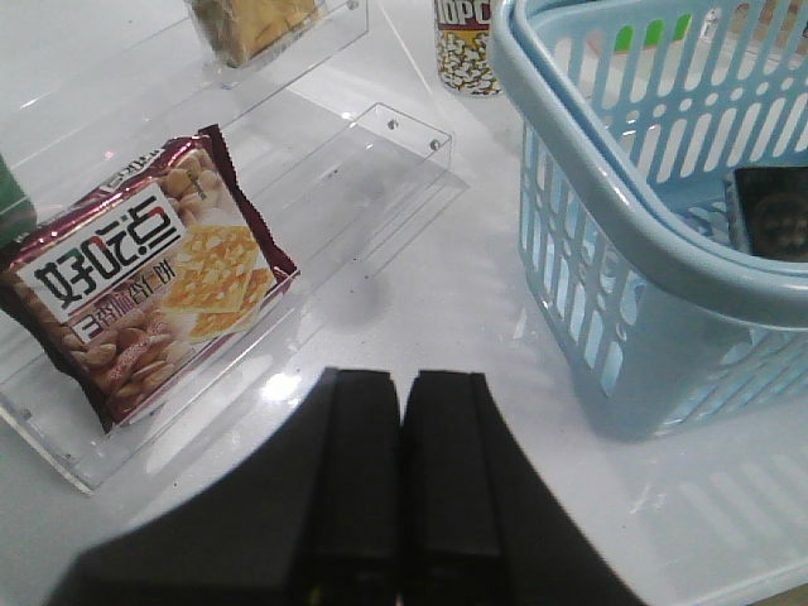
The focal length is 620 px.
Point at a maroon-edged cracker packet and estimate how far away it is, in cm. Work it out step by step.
Location: (164, 264)
Opposite edges: (44, 348), (253, 207)
Span in the image = √((253 − 44)² + (348 − 207)²) = 252 px
True span ≈ 13.7 cm
Distance = focal length × true span / span in the image = 620 × 13.7 / 252 = 33.7 cm
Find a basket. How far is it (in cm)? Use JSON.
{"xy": [644, 97], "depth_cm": 39.5}
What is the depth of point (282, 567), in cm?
6.4
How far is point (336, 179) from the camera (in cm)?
50.8
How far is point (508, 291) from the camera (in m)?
0.429
